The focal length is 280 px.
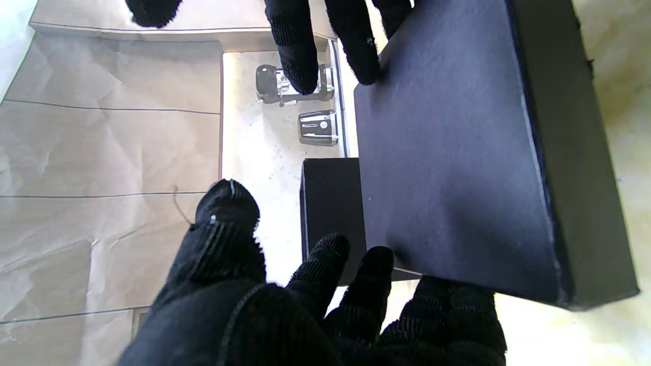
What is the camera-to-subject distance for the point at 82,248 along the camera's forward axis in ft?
1.77

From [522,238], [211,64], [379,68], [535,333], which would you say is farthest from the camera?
[211,64]

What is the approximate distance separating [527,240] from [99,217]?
2.344 feet

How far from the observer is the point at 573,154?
8.4 cm

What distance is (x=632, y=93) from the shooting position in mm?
132

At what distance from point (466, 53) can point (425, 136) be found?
0.122 ft

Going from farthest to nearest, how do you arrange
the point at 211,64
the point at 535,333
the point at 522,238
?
the point at 211,64
the point at 535,333
the point at 522,238

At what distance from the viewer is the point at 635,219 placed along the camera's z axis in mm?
133

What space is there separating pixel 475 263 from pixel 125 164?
2.391 ft

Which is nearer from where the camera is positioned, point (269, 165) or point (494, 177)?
point (494, 177)

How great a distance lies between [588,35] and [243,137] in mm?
683

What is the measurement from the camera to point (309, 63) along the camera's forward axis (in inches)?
6.51

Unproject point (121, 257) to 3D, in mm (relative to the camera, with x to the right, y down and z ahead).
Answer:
(-403, 140, 552)

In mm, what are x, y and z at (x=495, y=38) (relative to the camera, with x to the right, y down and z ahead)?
(58, -50, 92)

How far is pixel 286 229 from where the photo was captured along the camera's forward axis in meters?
0.66

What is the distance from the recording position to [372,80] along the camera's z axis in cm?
17.4

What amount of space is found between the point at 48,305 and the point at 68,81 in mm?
511

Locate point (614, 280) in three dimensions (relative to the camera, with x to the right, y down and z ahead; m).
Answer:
(0.087, 0.028, 0.081)

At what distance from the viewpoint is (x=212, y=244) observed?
2.60 inches

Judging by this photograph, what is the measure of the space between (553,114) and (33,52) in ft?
3.35

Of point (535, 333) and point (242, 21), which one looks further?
point (242, 21)

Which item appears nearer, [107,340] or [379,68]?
[379,68]

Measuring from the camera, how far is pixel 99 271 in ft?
1.75
